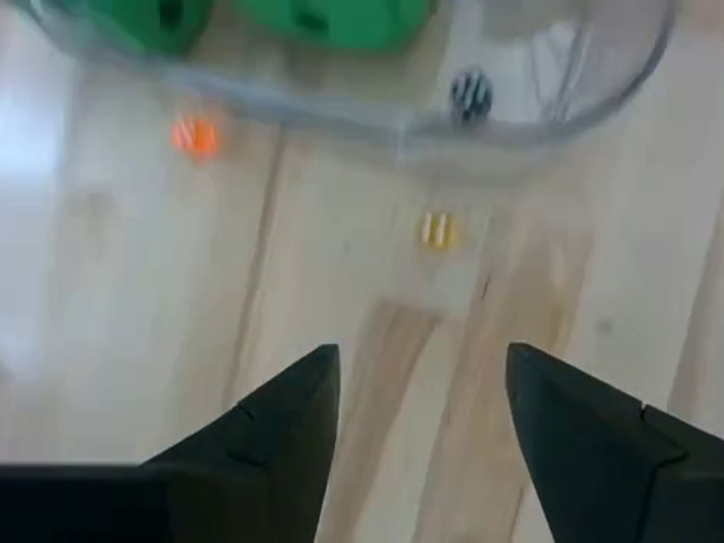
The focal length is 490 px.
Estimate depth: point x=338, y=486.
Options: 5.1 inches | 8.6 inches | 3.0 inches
8.6 inches
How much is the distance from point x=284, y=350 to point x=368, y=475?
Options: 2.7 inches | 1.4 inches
2.7 inches
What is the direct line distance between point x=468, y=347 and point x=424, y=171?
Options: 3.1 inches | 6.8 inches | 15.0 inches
3.1 inches
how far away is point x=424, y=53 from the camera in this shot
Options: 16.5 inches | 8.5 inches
8.5 inches
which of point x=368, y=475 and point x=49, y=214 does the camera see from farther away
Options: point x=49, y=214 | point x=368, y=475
point x=49, y=214
